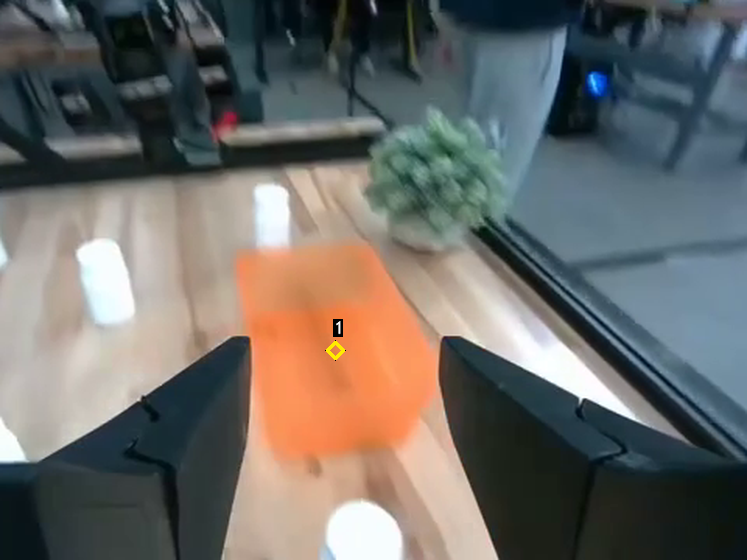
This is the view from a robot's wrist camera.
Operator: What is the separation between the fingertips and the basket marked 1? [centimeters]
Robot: 35.3 cm
